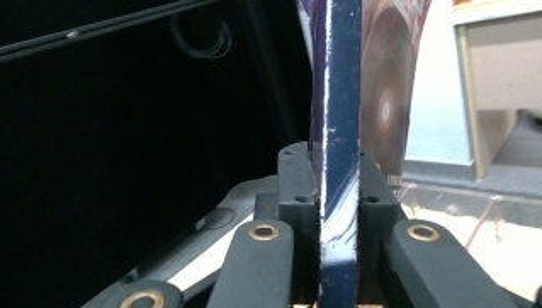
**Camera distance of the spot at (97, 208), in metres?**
It's 1.380 m away.

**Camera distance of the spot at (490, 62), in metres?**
It's 1.284 m away.

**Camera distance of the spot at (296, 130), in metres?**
It's 1.812 m away.

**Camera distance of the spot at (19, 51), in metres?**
It's 1.138 m away.

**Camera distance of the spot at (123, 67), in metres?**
It's 1.385 m away.

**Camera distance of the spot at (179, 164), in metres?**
It's 1.604 m away.

